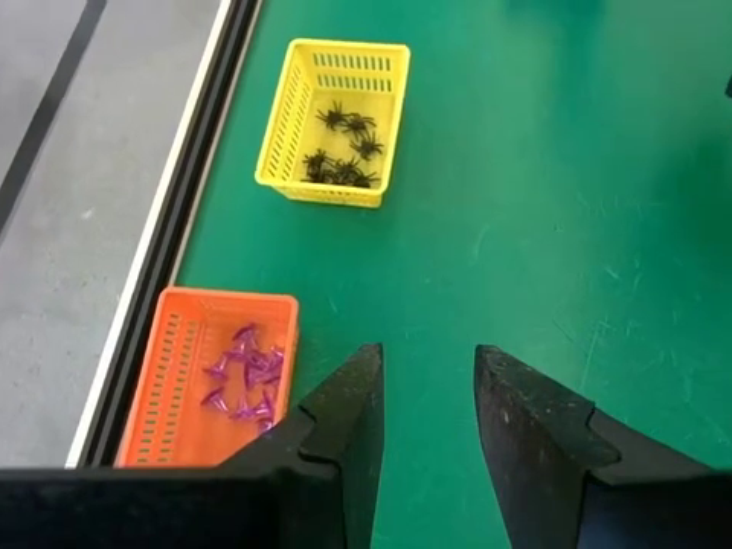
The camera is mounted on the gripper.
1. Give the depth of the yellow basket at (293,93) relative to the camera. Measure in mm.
The camera is 468 mm from the yellow basket at (293,93).
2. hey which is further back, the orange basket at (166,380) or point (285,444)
I'd go with the orange basket at (166,380).
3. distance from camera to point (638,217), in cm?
The depth is 42.8 cm.
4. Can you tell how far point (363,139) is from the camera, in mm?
The depth is 482 mm.
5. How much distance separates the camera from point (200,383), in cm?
Around 42.4 cm.
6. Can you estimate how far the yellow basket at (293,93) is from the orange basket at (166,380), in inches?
11.0 in or so.
